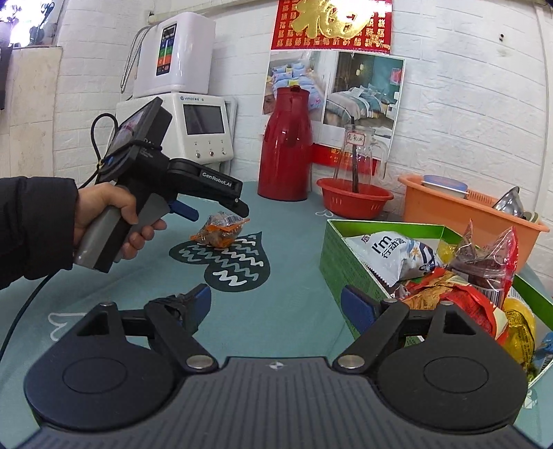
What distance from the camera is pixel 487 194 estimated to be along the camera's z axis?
0.492 m

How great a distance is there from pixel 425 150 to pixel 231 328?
0.605m

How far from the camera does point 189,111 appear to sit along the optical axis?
661mm

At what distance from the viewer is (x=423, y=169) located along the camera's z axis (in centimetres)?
57.2

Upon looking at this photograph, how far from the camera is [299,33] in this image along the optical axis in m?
0.606

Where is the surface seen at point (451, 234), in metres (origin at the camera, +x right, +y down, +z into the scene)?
(0.261, 0.014, 0.326)

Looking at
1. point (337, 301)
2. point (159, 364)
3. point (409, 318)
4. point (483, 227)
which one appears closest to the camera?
point (159, 364)

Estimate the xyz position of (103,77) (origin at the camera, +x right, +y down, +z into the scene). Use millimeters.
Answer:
(-701, -595, 720)

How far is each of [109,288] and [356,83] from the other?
680 mm

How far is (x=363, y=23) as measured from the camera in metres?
0.509

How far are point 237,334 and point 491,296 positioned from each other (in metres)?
0.223

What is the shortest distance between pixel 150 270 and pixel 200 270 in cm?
6.5

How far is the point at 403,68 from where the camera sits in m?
0.498

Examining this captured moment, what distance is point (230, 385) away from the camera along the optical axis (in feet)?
0.156

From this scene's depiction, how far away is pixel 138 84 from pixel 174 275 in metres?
0.789

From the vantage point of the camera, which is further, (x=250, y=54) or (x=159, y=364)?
(x=250, y=54)

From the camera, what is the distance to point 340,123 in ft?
2.063

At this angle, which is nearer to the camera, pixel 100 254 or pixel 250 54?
pixel 100 254

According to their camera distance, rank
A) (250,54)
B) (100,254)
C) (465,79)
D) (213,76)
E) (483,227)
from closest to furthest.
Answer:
(100,254)
(483,227)
(465,79)
(250,54)
(213,76)

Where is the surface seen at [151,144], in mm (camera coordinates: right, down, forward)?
(-125, -80, 222)

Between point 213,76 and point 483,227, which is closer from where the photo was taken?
point 483,227

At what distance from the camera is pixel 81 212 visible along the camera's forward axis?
0.609 feet

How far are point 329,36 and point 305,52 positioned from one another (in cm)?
8.6
